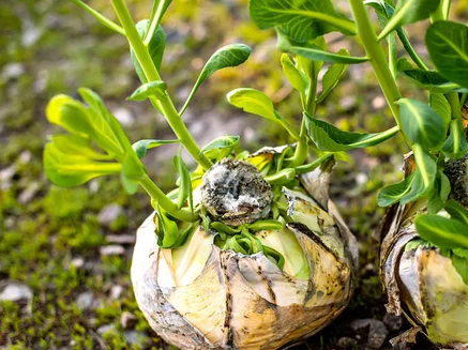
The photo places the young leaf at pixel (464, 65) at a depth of 0.645 m.
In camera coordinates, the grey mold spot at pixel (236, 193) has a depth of 0.738 m.
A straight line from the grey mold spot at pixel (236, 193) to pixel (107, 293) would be 0.293 m long.
